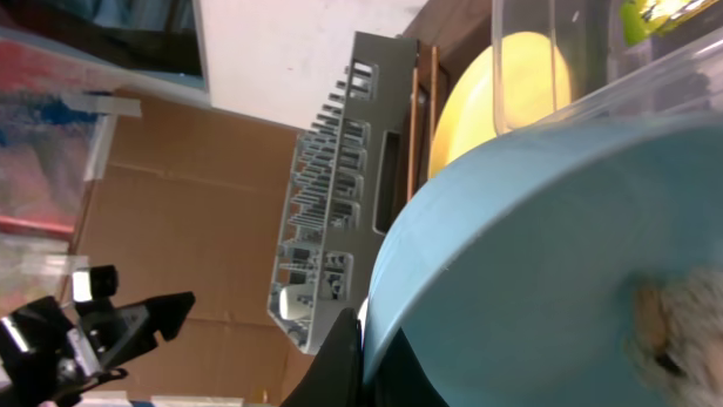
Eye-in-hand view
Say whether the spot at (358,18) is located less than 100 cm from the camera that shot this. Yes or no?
Yes

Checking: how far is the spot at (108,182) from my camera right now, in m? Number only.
1.016

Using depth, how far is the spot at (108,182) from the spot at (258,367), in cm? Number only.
65.5

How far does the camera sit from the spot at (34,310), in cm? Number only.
47.1

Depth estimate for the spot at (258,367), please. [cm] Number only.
108.1

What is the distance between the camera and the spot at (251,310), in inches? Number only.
43.0

